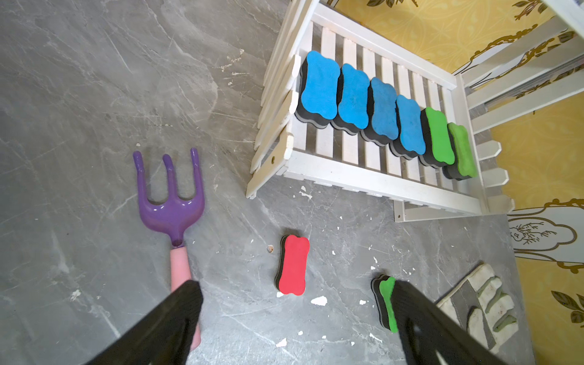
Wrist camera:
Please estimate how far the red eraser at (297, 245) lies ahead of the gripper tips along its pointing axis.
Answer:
~0.153 metres.
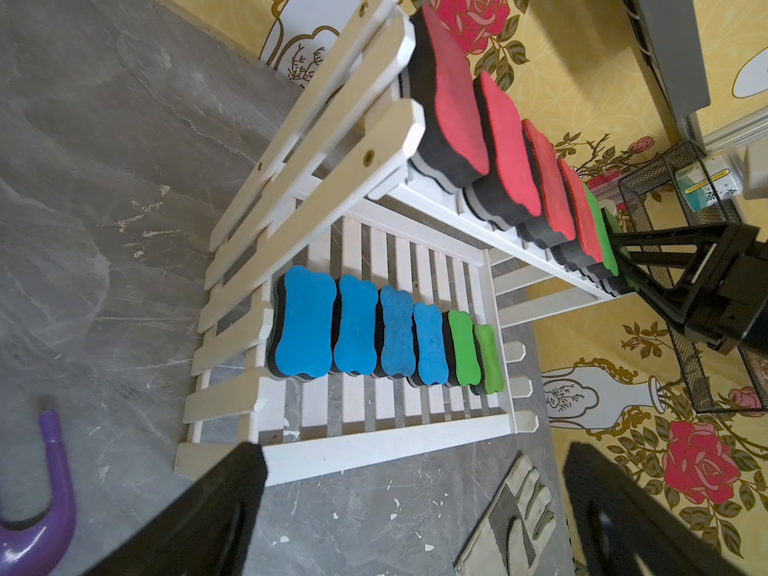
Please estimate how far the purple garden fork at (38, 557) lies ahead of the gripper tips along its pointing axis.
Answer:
~0.044 metres.
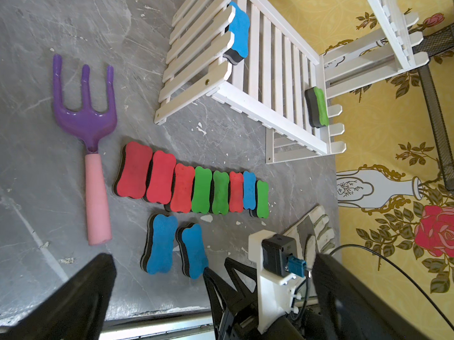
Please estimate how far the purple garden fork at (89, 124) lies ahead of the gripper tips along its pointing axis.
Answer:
~0.195 metres.
